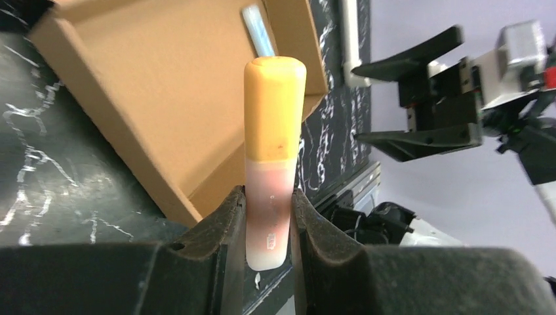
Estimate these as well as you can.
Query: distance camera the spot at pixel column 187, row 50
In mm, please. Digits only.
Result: 282
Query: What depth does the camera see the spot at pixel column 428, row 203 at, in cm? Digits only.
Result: 74.0
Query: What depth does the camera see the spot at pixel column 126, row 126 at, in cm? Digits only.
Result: 18.5
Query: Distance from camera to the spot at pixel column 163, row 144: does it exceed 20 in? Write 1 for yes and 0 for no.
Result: 0
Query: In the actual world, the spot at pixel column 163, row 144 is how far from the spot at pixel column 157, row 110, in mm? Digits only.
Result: 32
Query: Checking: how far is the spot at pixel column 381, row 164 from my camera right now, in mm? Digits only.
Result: 794
